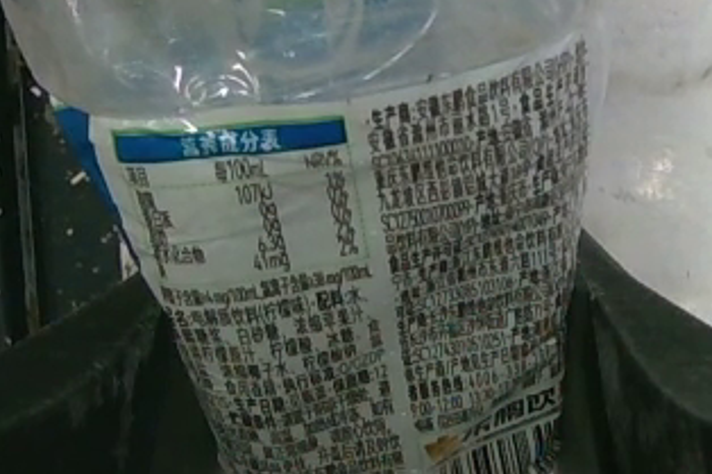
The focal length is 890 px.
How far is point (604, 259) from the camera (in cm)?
11.2
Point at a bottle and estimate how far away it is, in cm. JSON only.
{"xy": [298, 10], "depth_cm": 7.9}
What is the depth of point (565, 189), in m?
0.095
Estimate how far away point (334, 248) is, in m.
0.087
